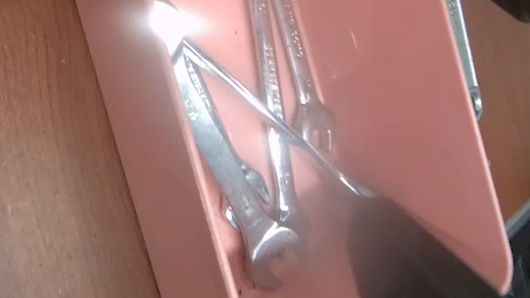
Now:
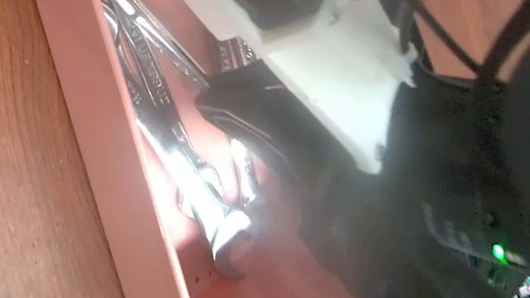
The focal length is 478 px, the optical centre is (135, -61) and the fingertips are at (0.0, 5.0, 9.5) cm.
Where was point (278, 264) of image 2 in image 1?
[322, 277]
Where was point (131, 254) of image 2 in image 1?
[172, 263]
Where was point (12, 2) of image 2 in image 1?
out of view
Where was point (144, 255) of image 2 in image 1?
[187, 264]
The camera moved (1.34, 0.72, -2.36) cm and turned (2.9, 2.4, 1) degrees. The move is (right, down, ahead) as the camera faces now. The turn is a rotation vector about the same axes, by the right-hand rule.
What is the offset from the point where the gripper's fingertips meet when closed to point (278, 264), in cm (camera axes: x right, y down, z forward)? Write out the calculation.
Match in image 1: (322, 277)
Lens distortion: small
Without the rotation = (322, 277) rotated by (-2.9, -2.4, -1) degrees = (312, 306)
Disparity in y = 306 − 264 = 42 px
Pixels from centre = 306 − (-61) = 367 px
Depth = (focal length × move down − pixels from centre × move ahead) / disparity = (478 × 0.72 − 367 × (-2.36)) / 42 = (344.16 − (-866.12)) / 42 = 1210.28 / 42 = 28.8 cm
Right of the camera ≈ 8.7 cm
Down from the camera ≈ 18.4 cm
Offset = (right, down, depth) − fingertips = (8.7, 18.4, 28.8) − (0.0, 5.0, 9.5) = (8.7, 13.4, 19.3) cm
Would closing now pinch that exact spot? no
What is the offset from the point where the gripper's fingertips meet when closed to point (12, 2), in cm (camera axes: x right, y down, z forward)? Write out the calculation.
Match in image 1: out of view, so can't triangulate
Estimated depth ≈ 24.4 cm
Right of the camera ≈ -6.3 cm
Down from the camera ≈ 3.0 cm
Offset = (right, down, depth) − fingertips = (-6.3, 3.0, 24.4) − (0.0, 5.0, 9.5) = (-6.3, -2.0, 14.9) cm
Would closing now pinch that exact spot? no
